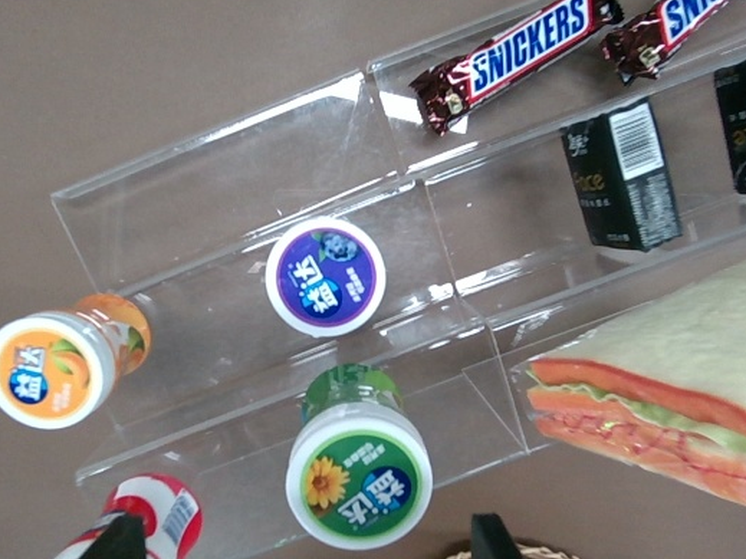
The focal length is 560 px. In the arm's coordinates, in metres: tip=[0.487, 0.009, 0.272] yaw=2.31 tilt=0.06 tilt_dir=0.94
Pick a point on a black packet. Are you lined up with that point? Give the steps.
Black packet: at (615, 155)
Where the gripper would land: (321, 448)
Offset right in the image ≈ 0.146 m
Offset up in the image ≈ 0.112 m
Image right, in the arm's axes = (cos(yaw), sin(yaw)) = (cos(2.31), sin(2.31)) = (-0.674, 0.739)
Image up, in the arm's axes = (-sin(yaw), cos(yaw)) = (-0.739, -0.674)
Move = offset right · image right + offset up · image up = 0.146 · (-0.674, 0.739) + 0.112 · (-0.739, -0.674) = (-0.181, 0.032) m
Goal = tip + move = (0.487, 0.009) + (-0.181, 0.032) = (0.306, 0.041) m
Length of the move = √((-0.181)² + 0.032²) = 0.184 m
Lined up (within 0.02 m)? 0.184 ≥ 0.02, so no
